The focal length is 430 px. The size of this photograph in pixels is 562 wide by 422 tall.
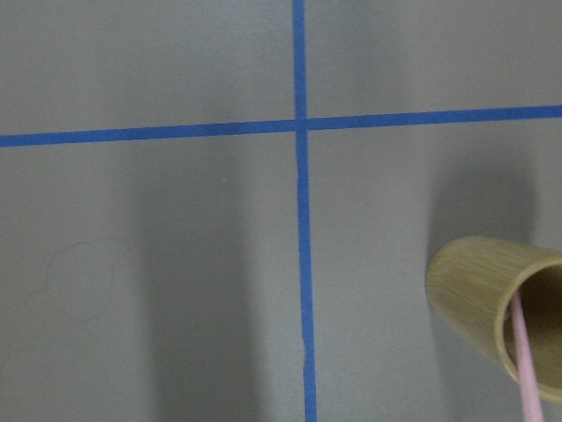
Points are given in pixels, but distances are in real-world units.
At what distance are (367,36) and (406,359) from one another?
271 mm

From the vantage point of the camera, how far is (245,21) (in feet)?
1.19

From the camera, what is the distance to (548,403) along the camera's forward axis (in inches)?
14.13

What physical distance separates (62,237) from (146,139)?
0.372ft

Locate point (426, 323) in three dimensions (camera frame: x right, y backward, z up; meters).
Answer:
(0.121, -0.362, -0.093)

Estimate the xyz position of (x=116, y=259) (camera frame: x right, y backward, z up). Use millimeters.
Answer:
(-143, -374, -42)

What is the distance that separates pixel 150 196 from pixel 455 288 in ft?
0.82

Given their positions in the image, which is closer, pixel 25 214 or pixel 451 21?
pixel 451 21

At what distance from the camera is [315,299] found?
36.6cm

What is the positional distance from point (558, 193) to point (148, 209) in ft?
1.12

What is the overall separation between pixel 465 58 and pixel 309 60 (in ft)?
0.42

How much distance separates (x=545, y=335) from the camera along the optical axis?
0.984 feet

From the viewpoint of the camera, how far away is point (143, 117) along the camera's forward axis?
14.52 inches

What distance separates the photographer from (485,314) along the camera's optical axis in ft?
0.81

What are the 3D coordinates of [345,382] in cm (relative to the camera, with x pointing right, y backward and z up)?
(5.4, -36.7, -14.4)

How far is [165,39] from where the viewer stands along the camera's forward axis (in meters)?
0.36

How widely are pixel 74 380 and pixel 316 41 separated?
0.36 metres

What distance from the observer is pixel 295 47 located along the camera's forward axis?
0.36 m

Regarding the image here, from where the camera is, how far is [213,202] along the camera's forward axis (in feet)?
1.21
